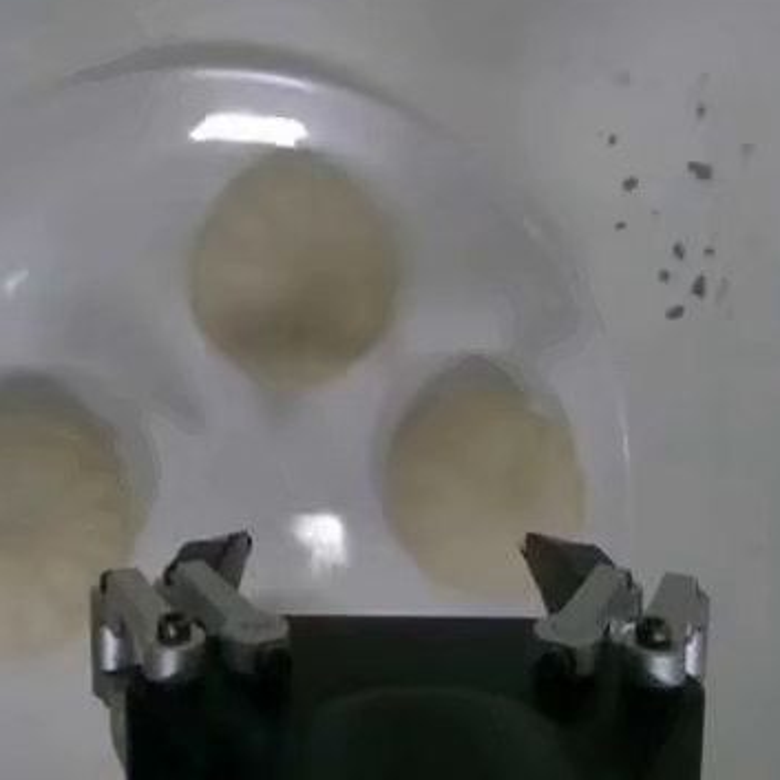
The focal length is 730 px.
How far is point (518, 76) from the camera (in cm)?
31.6
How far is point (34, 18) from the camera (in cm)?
26.6
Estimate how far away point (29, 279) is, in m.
0.26
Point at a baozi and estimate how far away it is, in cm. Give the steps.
Location: (294, 266)
Edge pixels: (214, 199), (376, 343)
Apparent span = sqrt((376 - 214)^2 + (343 - 199)^2) = 217 px
True span: about 8.4 cm
Distance from the camera = focal length * true span / apparent span = 730 * 8.4 / 217 = 28.3 cm
